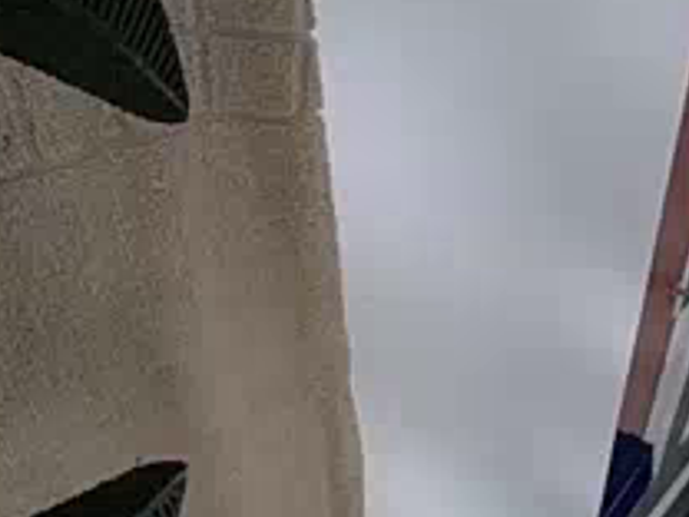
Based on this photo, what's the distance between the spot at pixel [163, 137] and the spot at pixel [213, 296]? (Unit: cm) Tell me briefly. Somewhere around 6.9 cm.
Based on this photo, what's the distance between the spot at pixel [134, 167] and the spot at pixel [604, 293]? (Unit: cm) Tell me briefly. Somewhere around 45.5 cm.
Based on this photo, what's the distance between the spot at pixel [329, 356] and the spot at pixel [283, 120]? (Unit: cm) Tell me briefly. Somewhere around 12.5 cm.
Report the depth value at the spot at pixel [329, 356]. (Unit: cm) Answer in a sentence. The camera is 35.2 cm from the spot at pixel [329, 356].
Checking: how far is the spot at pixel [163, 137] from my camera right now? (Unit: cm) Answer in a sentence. Its depth is about 24.8 cm.
